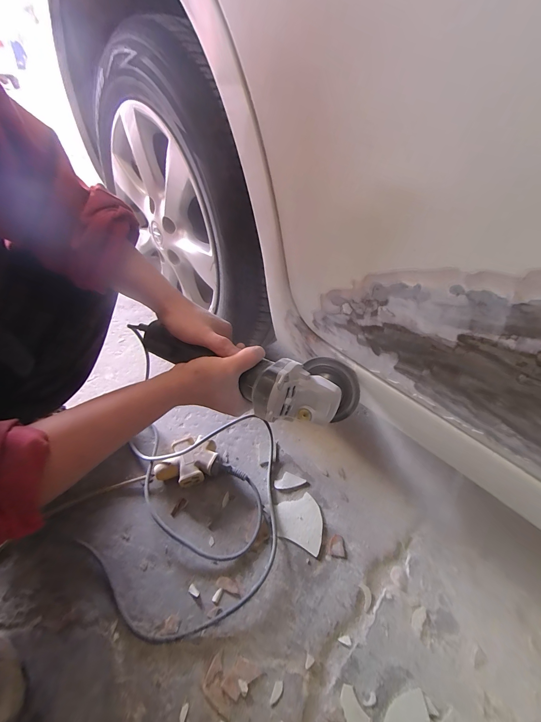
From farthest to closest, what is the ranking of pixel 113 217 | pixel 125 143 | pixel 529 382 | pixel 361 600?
pixel 125 143 → pixel 361 600 → pixel 113 217 → pixel 529 382

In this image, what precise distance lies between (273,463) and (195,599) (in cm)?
24.5

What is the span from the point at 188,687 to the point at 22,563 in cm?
30.6

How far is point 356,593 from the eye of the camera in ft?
1.468

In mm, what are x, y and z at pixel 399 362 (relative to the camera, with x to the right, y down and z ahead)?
(139, 2, 318)

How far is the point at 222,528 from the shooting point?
0.507m

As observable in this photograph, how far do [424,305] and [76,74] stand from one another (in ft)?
3.220

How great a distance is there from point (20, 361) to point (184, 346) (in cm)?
20.8

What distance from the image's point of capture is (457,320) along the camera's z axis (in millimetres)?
247

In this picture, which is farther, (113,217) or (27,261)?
(27,261)

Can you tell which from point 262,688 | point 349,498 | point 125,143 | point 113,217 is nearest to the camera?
point 113,217

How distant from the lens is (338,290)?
0.320 m

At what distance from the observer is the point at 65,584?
44.1cm

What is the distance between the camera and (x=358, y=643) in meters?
0.409

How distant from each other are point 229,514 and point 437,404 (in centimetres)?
39.9

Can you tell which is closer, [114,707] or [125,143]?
[114,707]

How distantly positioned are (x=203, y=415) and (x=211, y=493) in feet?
0.583

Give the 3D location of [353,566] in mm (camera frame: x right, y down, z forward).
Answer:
(133, 330, 472)

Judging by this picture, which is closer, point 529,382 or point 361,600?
point 529,382

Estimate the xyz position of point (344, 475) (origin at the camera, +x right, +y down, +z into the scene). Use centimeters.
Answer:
(14.5, 22.4, 57.7)

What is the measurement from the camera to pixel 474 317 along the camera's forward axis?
23.6cm

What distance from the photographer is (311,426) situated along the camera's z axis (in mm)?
661

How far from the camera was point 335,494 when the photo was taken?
552 mm
